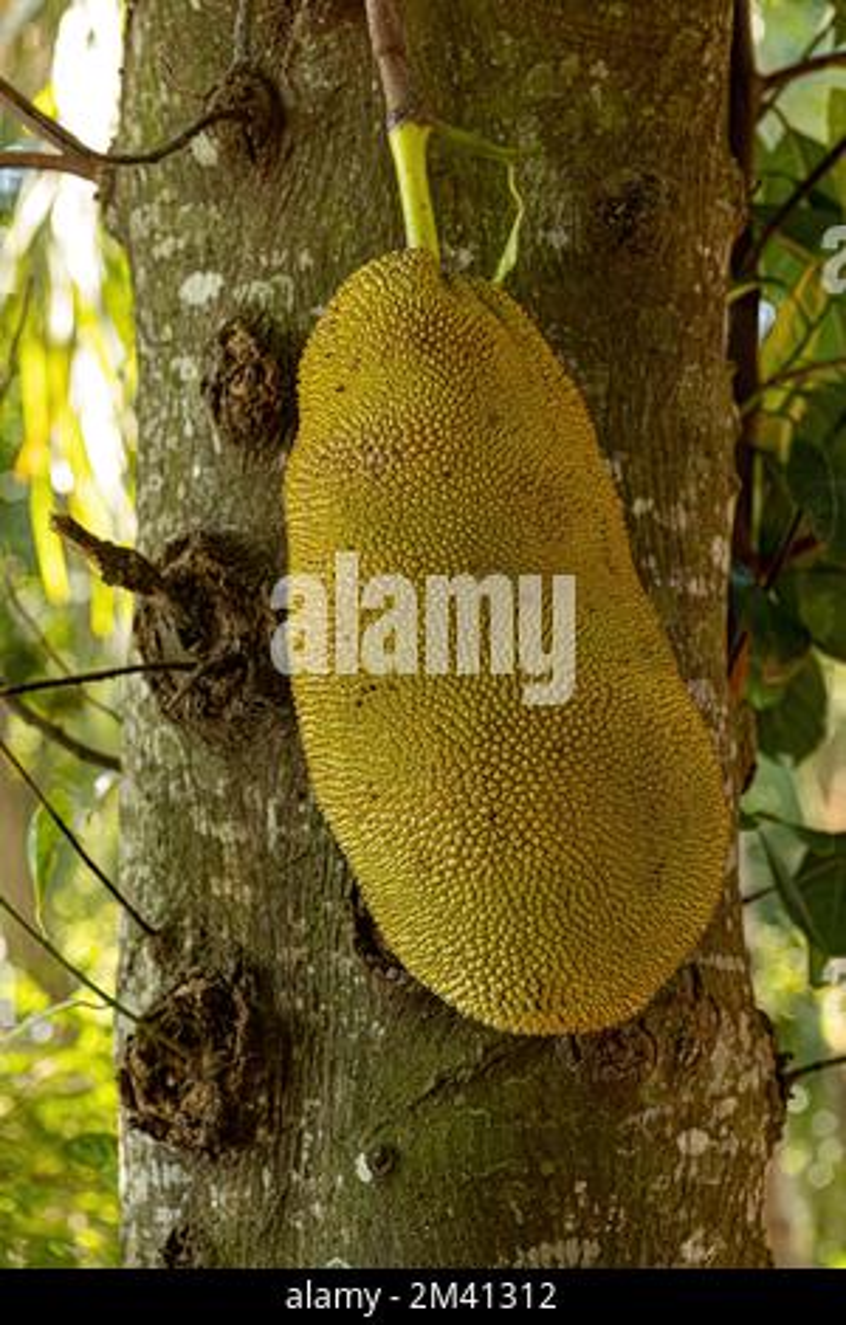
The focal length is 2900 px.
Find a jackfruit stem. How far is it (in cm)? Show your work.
Pixel: (415, 184)
Edges: (407, 119), (432, 255)
Span in the image = √((432 − 407)² + (255 − 119)²) = 138 px
True span ≈ 7.3 cm
Distance from the camera = focal length × true span ÷ span in the image = 2900 × 7.3 ÷ 138 = 153.4 cm
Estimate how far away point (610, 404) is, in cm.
169.8
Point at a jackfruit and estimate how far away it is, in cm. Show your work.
Pixel: (466, 759)
Edges: (393, 257), (585, 1030)
Span in the image = √((585 − 393)² + (1030 − 257)²) = 796 px
True span ≈ 41.1 cm
Distance from the camera = focal length × true span ÷ span in the image = 2900 × 41.1 ÷ 796 = 149.7 cm
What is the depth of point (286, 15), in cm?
171.2
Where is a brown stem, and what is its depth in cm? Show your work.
Pixel: (111, 559)
Edges: (52, 520), (164, 596)
Span in the image = √((164 − 52)² + (596 − 520)²) = 135 px
True span ≈ 7.7 cm
Distance from the camera = focal length × true span ÷ span in the image = 2900 × 7.7 ÷ 135 = 165.4 cm
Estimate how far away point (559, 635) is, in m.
1.487
